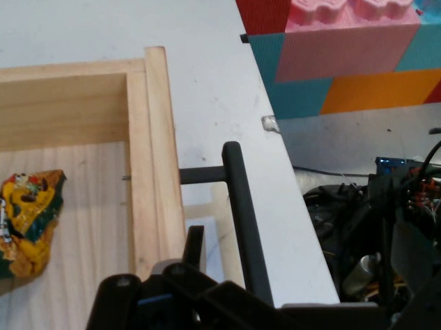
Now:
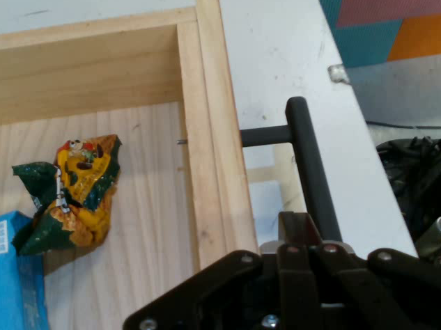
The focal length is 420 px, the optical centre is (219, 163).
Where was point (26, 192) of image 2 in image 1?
out of view
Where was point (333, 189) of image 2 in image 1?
[263, 226]
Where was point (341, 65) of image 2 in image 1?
[272, 116]
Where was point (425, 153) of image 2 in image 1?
[351, 198]
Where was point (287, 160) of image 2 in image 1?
[223, 199]
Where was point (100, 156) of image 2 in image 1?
[45, 189]
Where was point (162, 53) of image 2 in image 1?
[111, 97]
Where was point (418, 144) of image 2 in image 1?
[345, 190]
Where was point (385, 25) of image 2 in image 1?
[318, 82]
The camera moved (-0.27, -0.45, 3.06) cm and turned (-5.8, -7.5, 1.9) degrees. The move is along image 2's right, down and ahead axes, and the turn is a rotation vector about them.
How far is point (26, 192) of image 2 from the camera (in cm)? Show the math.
Match in image 1: out of view, so can't triangulate
Depth ≈ 33.5 cm
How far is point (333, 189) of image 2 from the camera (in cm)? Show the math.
Match in image 1: (263, 226)
Lens distortion: small
With the camera's turn undone = (263, 226) rotated by (5.8, 7.5, -1.9) degrees = (320, 181)
Disparity in x = 320 − 333 = -13 px
Pixels from centre = 320 − 219 = 101 px
Depth = (focal length × move right − pixels from centre × move ahead) / disparity = (420 × (-0.27) − 101 × 3.06) / (-13) = (-113.4 − 309.06) / (-13) = -422.46 / (-13) = 32.5 cm
